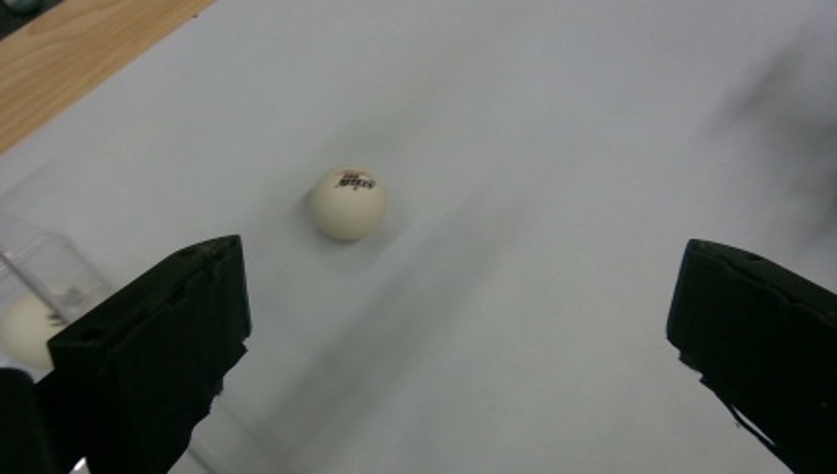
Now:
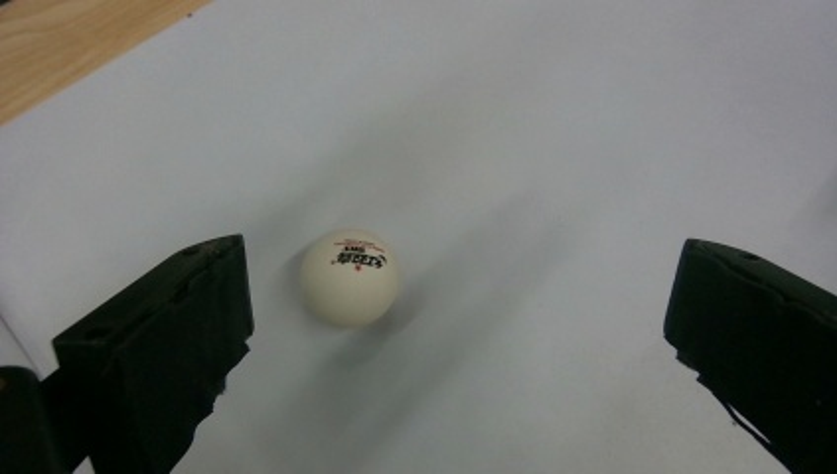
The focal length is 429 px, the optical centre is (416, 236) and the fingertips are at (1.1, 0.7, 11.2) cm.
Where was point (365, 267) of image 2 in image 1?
[360, 188]
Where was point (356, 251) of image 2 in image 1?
[352, 178]
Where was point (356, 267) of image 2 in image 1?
[353, 188]
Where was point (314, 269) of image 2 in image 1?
[322, 194]
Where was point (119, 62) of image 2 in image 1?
[139, 59]
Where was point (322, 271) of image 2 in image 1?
[329, 194]
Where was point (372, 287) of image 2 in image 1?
[366, 202]
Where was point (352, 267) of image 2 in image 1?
[350, 189]
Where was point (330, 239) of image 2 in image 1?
[332, 173]
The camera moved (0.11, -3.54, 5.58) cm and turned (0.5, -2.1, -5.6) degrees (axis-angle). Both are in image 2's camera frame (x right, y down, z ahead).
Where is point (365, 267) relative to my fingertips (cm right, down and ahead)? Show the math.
In image 1: (360, 188)
Lens distortion: small
Without the rotation = (360, 188) rotated by (-0.5, 2.1, 5.6) degrees = (381, 188)
Parallax in y = 188 - 267 = -79 px
Pixels from centre = 188 - 236 = -48 px
Depth = (focal length * move down - pixels from centre * move ahead) / parallax = (429 * (-3.54) - (-48) * 5.58) / (-79) = (-1518.66 - (-267.84)) / (-79) = -1250.82 / (-79) = 15.8 cm
Right of the camera = (x - centre x) * depth / focal length = (365 - 416) * 15.8 / 429 = -1.9 cm
Down from the camera = (y - centre y) * depth / focal length = (267 - 236) * 15.8 / 429 = 1.1 cm
From the fingertips = (right, down, depth) - fingertips = (-1.9, 1.1, 15.8) - (1.1, 0.7, 11.2) = (-3.0, 0.4, 4.6) cm
Is that point where the fingertips would close? no
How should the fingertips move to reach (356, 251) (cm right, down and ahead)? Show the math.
In image 1: (352, 178)
Lens distortion: small
Without the rotation = (352, 178) rotated by (-0.5, 2.1, 5.6) degrees = (374, 177)
Parallax in y = 177 - 251 = -74 px
Pixels from centre = 177 - 236 = -59 px
Depth = (focal length * move down - pixels from centre * move ahead) / parallax = (429 * (-3.54) - (-59) * 5.58) / (-74) = (-1518.66 - (-329.22)) / (-74) = -1189.44 / (-74) = 16.1 cm
Right of the camera = (x - centre x) * depth / focal length = (356 - 416) * 16.1 / 429 = -2.3 cm
Down from the camera = (y - centre y) * depth / focal length = (251 - 236) * 16.1 / 429 = 0.6 cm
From the fingertips = (right, down, depth) - fingertips = (-2.3, 0.6, 16.1) - (1.1, 0.7, 11.2) = (-3.4, -0.1, 4.9) cm
Is that point where the fingertips would close? no
